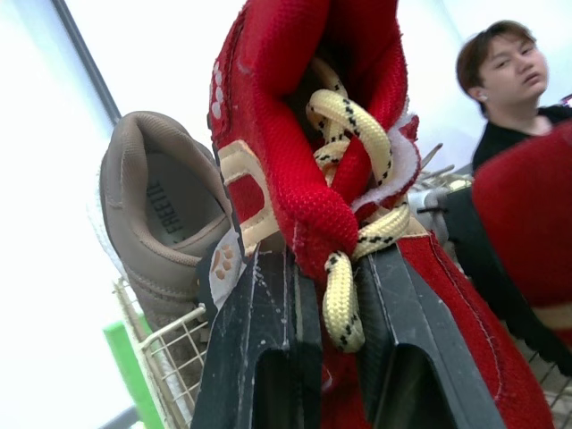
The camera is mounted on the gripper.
**Question:** What depth does the camera see the point at (279, 18) at? Round it.
**Answer:** approximately 0.06 m

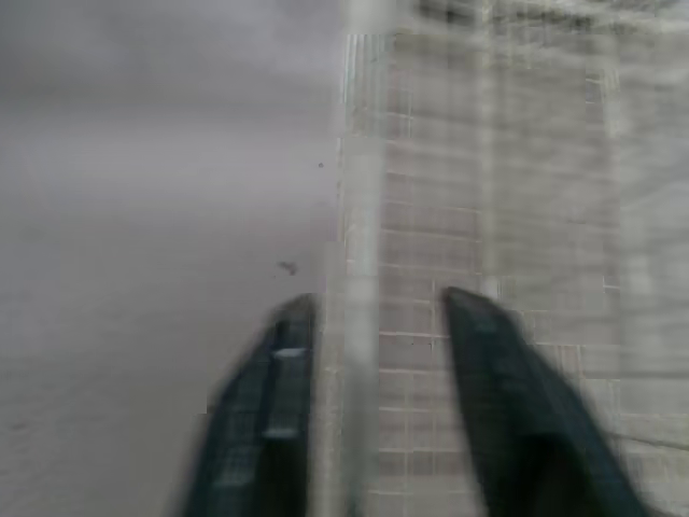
**Question:** What depth does the camera see the point at (297, 263) at? Round it.
**Answer:** approximately 0.18 m

